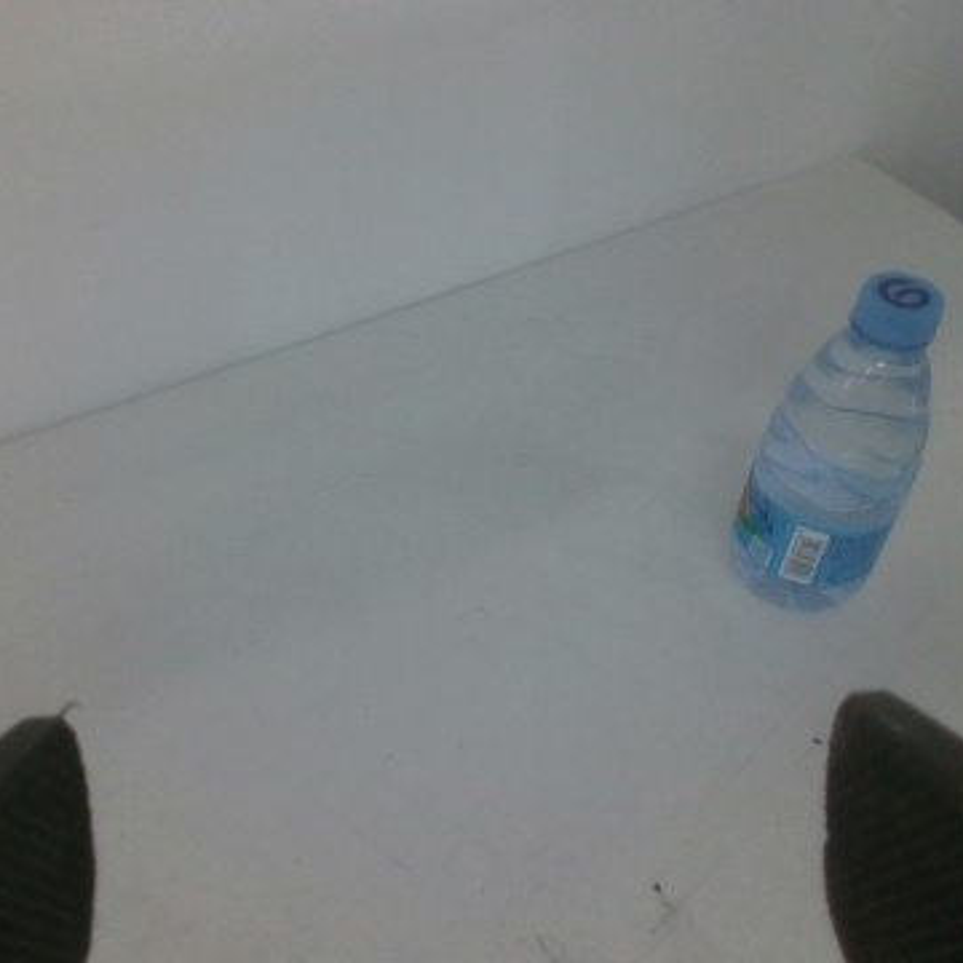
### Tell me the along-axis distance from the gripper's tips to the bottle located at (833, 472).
14.1 inches

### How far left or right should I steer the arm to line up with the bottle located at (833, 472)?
right: 6.5 inches

